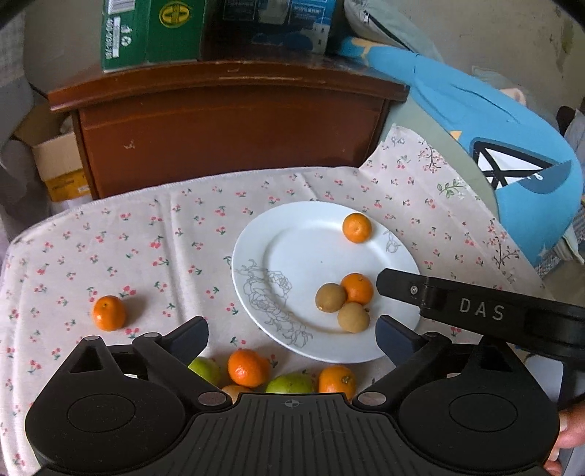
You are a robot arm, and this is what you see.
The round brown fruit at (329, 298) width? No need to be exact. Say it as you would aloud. Twenty-six millimetres.
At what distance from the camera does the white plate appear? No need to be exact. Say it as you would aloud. Three hundred millimetres.
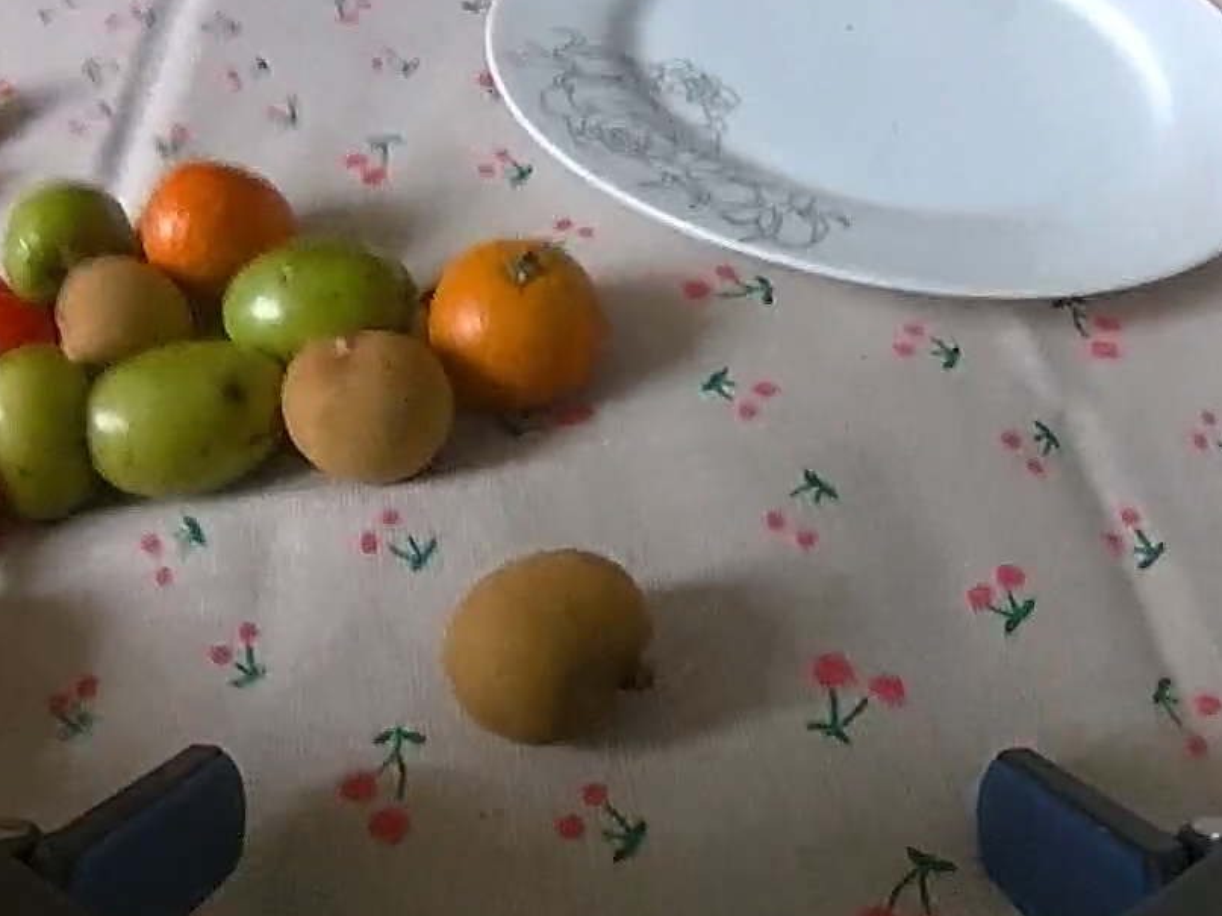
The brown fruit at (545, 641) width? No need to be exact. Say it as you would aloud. Thirty millimetres.
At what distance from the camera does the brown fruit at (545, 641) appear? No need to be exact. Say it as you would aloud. One hundred fifty-three millimetres.
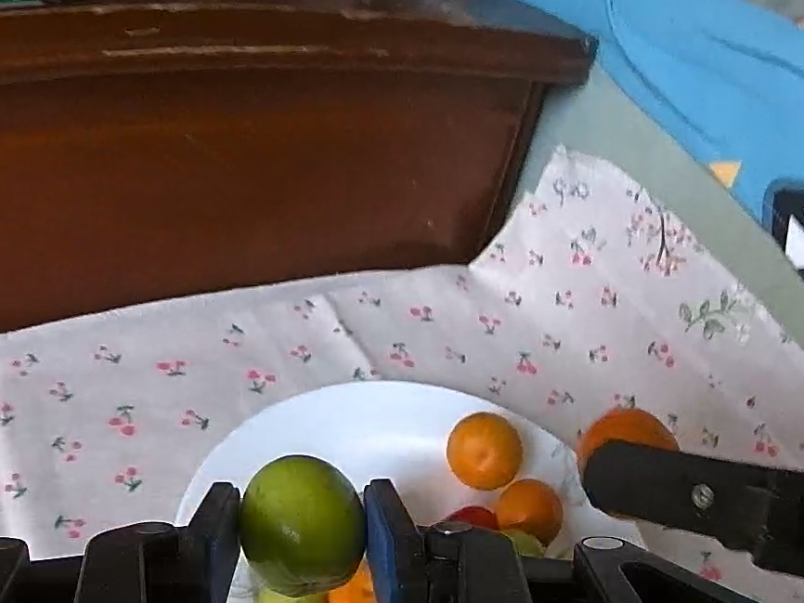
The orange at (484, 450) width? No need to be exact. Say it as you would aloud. Thirty-four millimetres.
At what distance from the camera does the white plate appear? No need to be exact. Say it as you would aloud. Three hundred nineteen millimetres.
